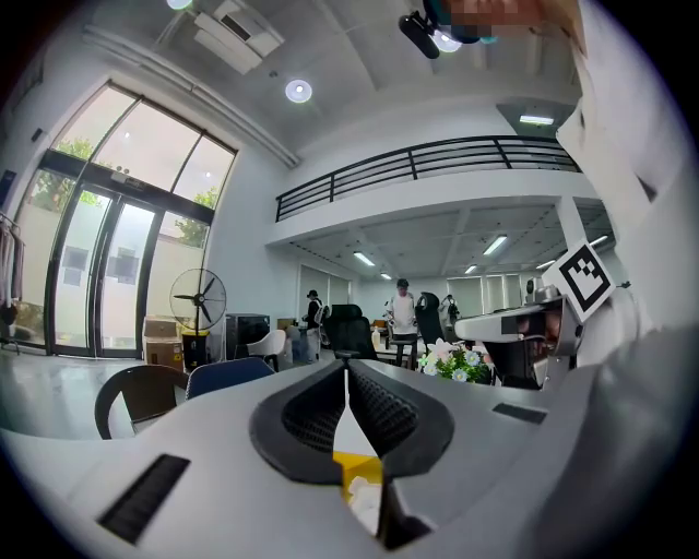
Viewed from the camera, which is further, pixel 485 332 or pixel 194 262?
pixel 194 262

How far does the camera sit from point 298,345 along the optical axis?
338.0 centimetres

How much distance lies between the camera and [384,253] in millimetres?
4551

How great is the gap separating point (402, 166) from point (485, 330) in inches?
118.35

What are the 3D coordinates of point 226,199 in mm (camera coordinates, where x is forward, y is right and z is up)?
(2606, -2319, 1569)

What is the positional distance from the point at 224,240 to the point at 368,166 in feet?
9.840

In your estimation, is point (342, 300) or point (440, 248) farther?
point (342, 300)

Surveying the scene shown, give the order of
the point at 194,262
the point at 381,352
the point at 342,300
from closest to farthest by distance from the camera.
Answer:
1. the point at 381,352
2. the point at 194,262
3. the point at 342,300

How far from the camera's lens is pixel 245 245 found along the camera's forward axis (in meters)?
2.995

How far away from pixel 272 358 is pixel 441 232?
356.6 centimetres

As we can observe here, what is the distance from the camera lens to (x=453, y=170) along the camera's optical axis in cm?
197.6

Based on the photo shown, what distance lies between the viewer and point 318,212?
2783 millimetres

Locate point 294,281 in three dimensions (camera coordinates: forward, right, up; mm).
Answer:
(4203, -1354, -36)

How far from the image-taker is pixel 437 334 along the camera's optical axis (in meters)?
1.341

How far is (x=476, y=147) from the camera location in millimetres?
1785

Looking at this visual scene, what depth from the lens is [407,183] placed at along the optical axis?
2078 millimetres

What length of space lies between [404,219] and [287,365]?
343.8 cm

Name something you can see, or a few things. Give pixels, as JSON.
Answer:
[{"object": "yellow tray", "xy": [360, 472]}]
